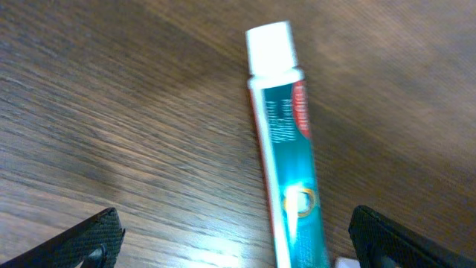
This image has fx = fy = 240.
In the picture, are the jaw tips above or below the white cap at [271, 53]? below
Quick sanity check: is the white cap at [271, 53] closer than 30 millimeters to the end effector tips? no
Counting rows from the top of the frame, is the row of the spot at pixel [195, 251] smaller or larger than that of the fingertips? larger
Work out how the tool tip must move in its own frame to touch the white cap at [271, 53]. 14 millimeters to the right / 59 millimeters up / 29 millimeters forward
